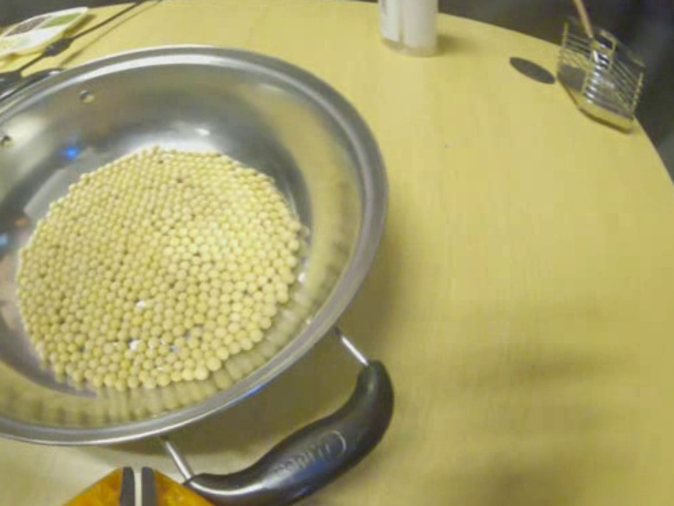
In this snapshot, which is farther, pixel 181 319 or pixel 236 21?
pixel 236 21

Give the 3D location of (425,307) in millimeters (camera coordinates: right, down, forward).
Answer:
(52, 33, 246)

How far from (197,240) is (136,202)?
0.174 feet

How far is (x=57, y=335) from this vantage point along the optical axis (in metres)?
0.189

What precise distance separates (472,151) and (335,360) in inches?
8.85

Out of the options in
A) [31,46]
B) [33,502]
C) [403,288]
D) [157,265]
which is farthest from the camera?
[31,46]

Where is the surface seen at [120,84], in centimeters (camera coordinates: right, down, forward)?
(-13.3, -13.5, 24.9)

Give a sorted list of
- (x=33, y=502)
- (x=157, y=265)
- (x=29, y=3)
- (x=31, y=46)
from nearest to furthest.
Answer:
(x=33, y=502) → (x=157, y=265) → (x=31, y=46) → (x=29, y=3)

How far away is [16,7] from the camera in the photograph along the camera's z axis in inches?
19.90

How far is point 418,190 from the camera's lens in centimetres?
30.2

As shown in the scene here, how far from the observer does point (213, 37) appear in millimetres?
443

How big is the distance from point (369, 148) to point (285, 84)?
77mm

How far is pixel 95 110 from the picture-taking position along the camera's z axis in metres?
0.250

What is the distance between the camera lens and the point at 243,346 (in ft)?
0.663

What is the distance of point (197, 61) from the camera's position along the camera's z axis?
0.814 feet

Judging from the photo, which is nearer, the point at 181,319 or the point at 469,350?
the point at 181,319

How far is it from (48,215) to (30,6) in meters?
0.628

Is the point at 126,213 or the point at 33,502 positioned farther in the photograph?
the point at 126,213

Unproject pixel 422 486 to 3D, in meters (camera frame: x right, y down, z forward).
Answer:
(0.054, 0.121, 0.185)

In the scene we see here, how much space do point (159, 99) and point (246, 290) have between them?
162 mm

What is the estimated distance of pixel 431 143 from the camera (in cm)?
33.7

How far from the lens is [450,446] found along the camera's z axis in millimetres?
198

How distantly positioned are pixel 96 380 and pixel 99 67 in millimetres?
233
